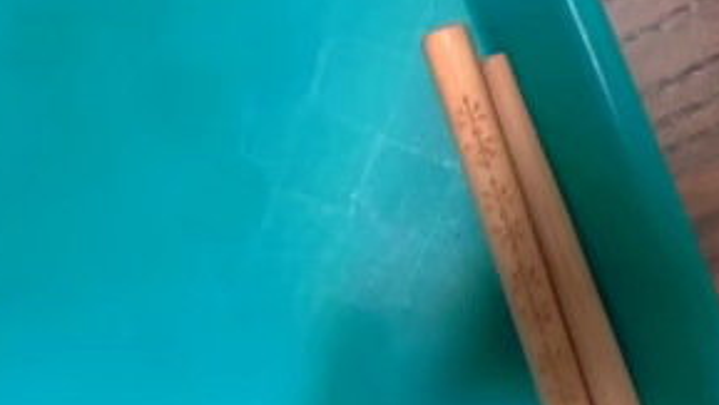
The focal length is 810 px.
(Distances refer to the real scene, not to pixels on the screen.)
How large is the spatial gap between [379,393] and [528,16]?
6.2 centimetres

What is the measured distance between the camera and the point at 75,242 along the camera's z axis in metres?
0.141

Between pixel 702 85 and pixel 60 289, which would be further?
pixel 60 289

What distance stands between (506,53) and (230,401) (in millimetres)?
70

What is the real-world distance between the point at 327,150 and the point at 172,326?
0.039 metres

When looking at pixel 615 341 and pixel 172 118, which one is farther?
pixel 172 118

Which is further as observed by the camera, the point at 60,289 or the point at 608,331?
the point at 60,289

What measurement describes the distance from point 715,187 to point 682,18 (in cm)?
2.6

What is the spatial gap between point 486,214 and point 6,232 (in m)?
0.080

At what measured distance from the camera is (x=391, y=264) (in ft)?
0.415

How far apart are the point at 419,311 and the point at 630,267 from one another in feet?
0.114

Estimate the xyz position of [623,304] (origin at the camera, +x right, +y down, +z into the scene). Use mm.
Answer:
(38, 14, 111)

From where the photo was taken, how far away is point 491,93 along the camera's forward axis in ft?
0.386

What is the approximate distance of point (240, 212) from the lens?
133mm

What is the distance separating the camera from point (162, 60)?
0.447ft

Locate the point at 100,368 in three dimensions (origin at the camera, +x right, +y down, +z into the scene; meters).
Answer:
(-0.042, 0.028, 0.140)

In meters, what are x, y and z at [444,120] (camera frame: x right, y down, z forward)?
(0.013, -0.012, 0.124)

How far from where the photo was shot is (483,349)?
12.3 cm

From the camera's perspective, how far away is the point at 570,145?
0.111 meters

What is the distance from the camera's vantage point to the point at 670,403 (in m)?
0.107

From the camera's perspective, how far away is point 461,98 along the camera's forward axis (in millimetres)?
118
